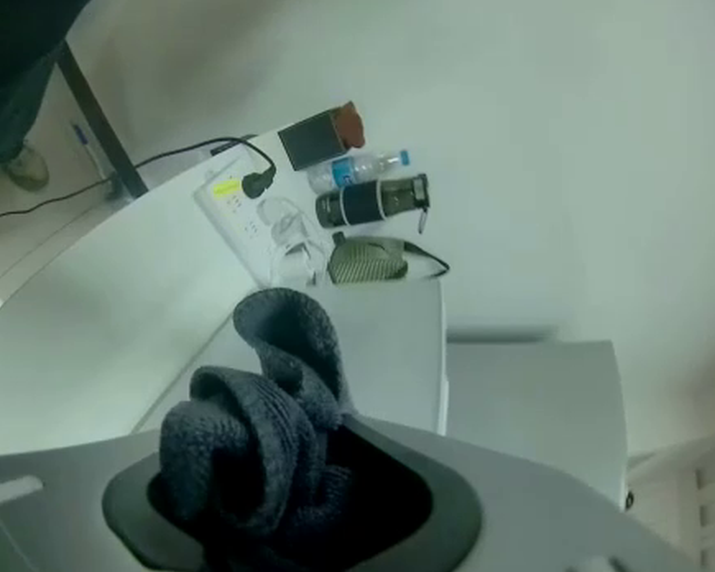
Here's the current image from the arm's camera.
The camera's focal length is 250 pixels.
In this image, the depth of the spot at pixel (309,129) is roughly 421 mm.
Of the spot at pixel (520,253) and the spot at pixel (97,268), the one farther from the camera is the spot at pixel (520,253).
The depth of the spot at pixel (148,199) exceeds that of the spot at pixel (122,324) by 32 mm.
